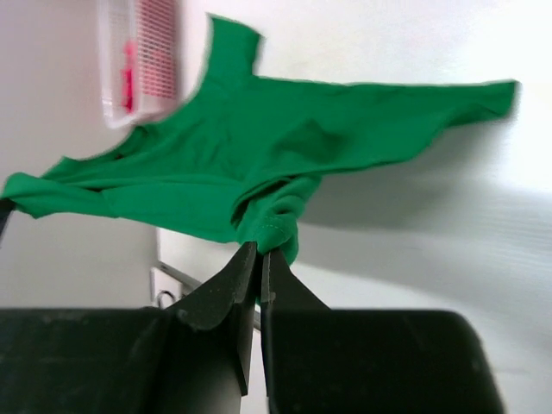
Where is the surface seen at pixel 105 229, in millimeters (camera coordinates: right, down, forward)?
(-432, 45, 850)

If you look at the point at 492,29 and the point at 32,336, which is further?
the point at 492,29

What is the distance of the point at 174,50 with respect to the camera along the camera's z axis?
0.741 m

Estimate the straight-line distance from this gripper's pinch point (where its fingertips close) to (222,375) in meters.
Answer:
0.090

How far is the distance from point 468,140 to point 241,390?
1.011 ft

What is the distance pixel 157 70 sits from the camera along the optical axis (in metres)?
0.711

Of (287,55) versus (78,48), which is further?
(78,48)

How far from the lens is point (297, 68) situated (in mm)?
473

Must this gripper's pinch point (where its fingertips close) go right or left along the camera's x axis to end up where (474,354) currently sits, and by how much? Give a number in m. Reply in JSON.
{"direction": "right", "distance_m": 0.026}

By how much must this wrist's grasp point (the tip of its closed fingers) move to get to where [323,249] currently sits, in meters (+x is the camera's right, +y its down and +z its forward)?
(0.070, 0.034, 0.303)

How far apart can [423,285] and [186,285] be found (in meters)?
0.580

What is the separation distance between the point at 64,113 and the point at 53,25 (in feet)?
0.634

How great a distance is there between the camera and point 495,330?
295mm

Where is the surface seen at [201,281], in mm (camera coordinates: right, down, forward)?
(-168, 156, 756)

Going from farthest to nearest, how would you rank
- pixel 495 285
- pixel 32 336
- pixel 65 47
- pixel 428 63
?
pixel 65 47 → pixel 428 63 → pixel 495 285 → pixel 32 336

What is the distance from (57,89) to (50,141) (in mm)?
123

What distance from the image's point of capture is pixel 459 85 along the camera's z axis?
305 millimetres

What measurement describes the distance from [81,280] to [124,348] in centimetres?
93.2

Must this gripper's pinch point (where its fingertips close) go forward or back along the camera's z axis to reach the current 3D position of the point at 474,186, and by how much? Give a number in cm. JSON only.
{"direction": "forward", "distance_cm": 15.2}

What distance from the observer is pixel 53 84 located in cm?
76.4

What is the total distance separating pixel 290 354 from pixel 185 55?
826 millimetres

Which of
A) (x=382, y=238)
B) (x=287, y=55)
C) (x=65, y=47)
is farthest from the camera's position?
(x=65, y=47)

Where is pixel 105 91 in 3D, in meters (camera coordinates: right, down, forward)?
(-0.423, -0.298, 0.830)

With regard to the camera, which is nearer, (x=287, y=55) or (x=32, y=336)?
(x=32, y=336)

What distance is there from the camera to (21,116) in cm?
72.6

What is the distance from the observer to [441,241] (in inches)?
12.91

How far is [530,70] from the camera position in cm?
26.5
